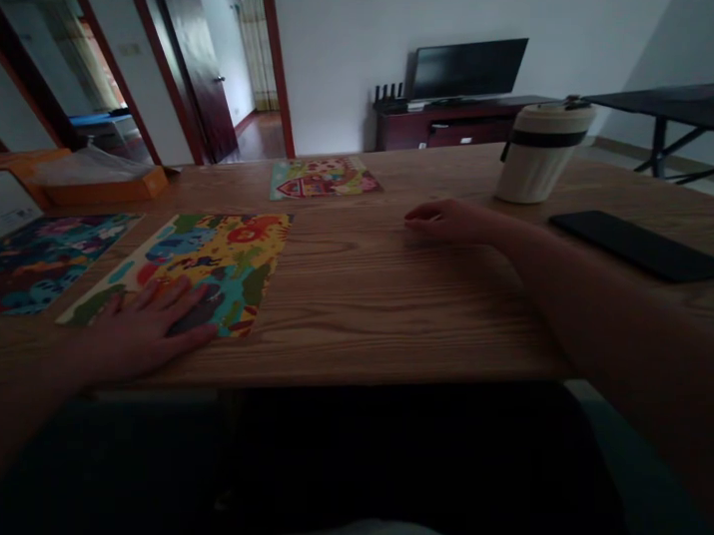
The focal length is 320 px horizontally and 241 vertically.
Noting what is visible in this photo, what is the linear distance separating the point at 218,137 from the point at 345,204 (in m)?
3.094

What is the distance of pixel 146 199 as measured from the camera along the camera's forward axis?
1.986 ft

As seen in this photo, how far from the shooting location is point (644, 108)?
148.8cm

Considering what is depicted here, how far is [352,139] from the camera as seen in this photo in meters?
2.558

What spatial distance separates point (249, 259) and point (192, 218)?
20.3cm

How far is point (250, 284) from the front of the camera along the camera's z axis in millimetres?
387

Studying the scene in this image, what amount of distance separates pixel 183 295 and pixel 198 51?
3.196 m

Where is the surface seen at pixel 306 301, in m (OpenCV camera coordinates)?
(-0.060, 0.051, 0.369)

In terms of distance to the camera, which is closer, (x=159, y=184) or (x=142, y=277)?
(x=142, y=277)

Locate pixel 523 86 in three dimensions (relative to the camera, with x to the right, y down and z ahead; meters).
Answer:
(1.270, -1.846, 2.477)

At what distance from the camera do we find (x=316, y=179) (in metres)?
0.687

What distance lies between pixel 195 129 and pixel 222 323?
287.1 centimetres

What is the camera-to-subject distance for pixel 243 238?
475 mm

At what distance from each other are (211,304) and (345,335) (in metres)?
0.157

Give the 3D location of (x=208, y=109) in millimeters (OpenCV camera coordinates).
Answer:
(-1350, -1929, 2462)

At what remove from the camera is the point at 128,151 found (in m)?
4.055

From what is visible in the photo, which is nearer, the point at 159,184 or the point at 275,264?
the point at 275,264

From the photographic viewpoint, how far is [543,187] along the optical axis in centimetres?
55.7

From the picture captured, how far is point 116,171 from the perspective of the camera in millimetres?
514

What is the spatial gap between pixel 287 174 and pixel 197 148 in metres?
2.525
